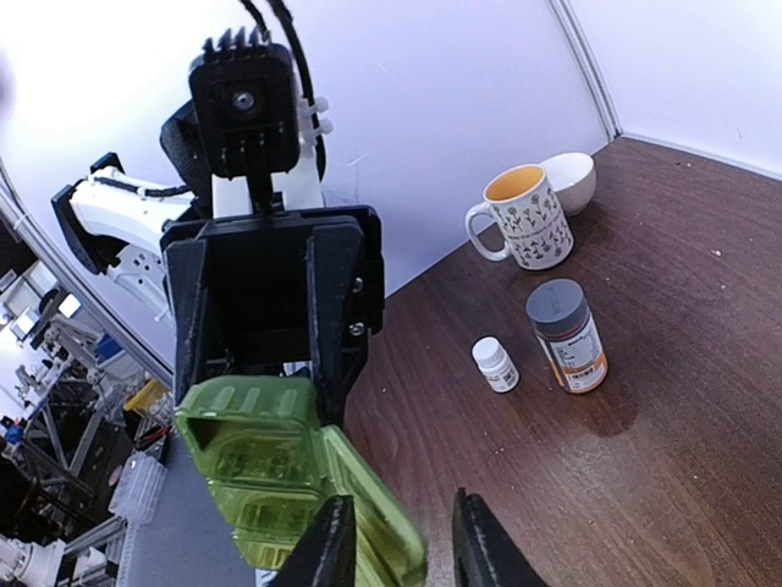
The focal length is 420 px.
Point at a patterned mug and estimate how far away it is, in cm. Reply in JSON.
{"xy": [522, 217], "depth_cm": 48.4}
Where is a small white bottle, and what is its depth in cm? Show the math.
Location: (495, 363)
Endpoints: (481, 373), (508, 356)
Span in the image = sqrt((508 - 481)^2 + (373 - 356)^2) = 32 px
True span ≈ 3.2 cm
Distance = focal length * true span / span in the image = 420 * 3.2 / 32 = 42.0 cm
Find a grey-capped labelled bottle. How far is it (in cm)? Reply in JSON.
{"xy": [568, 334], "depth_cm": 32.1}
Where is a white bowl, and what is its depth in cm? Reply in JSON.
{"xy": [572, 180], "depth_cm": 58.1}
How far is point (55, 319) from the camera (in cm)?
101.4
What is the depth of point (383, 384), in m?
0.546
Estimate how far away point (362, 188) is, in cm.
67.9
